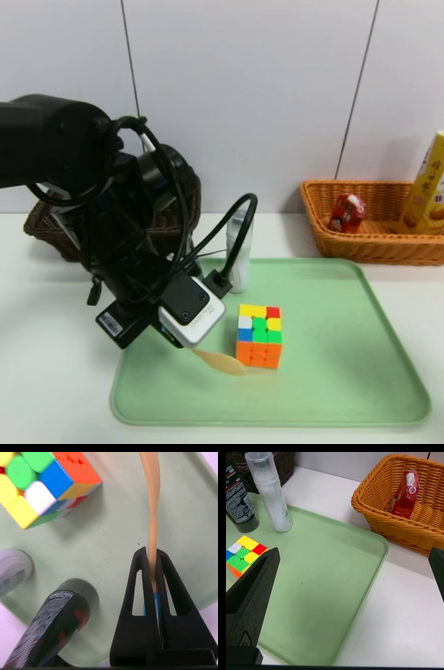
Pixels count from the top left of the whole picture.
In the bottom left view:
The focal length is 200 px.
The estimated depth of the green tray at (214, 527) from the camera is 159 millimeters.
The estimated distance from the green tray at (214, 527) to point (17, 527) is 198 millimeters.
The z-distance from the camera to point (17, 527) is 221 millimeters.
